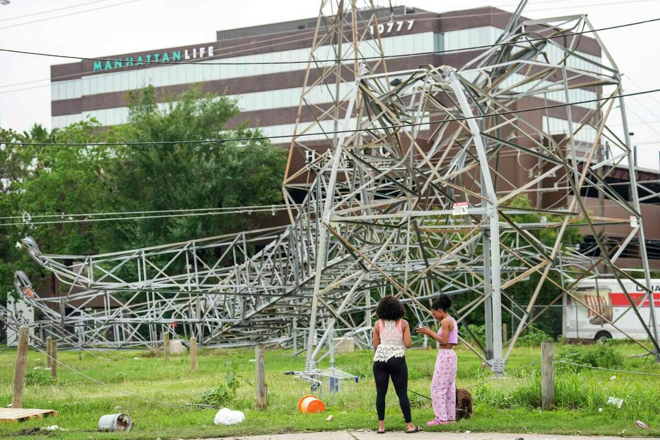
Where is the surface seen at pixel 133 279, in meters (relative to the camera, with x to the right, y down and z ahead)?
(-12.13, 3.65, 55.12)

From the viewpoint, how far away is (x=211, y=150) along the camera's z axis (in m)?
56.6

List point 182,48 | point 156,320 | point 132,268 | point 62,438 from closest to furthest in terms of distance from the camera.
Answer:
1. point 62,438
2. point 156,320
3. point 132,268
4. point 182,48

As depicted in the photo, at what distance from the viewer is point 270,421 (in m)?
14.6

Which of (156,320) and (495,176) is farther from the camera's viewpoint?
(156,320)

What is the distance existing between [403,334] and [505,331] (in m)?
25.1

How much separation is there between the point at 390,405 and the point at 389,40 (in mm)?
55339

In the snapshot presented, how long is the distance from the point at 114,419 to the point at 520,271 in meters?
24.5

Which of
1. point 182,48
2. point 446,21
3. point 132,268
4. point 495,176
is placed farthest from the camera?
point 182,48

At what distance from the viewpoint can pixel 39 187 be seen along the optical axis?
5944 cm

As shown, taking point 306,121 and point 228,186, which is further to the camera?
point 306,121

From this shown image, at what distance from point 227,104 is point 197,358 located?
28131 mm

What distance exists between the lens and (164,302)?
144 ft

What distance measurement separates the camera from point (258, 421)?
14.7 metres

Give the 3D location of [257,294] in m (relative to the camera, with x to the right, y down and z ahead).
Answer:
(-2.34, 2.39, 28.70)

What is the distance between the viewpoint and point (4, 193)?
6681 centimetres

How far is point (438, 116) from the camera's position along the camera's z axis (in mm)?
47656

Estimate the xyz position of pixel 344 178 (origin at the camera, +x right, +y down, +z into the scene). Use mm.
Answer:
(781, -2313, 49781)

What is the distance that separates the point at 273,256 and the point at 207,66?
157 feet

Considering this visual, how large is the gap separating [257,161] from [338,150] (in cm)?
3443

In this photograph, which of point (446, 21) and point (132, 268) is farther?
point (446, 21)

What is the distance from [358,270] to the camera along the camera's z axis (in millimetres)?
29453

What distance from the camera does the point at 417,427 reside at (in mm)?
12766
